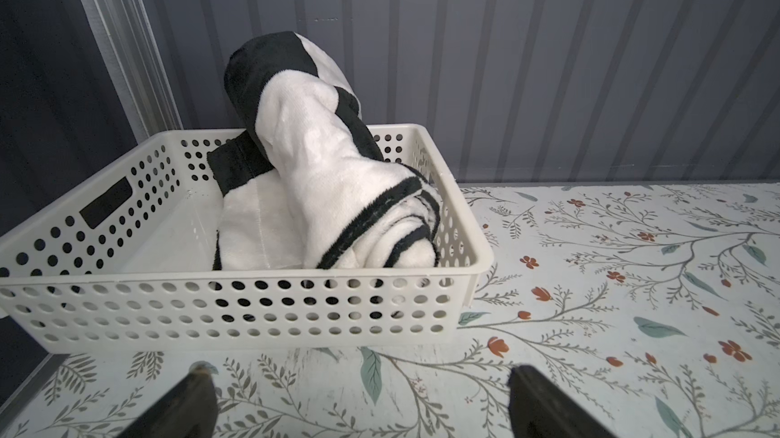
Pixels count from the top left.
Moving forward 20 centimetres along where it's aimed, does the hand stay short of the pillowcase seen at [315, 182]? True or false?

false

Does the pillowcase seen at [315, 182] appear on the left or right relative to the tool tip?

left

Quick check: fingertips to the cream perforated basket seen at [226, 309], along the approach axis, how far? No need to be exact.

about 9 centimetres

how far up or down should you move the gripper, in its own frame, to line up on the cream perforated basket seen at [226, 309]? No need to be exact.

down 6 centimetres

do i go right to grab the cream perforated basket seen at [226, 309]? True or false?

false

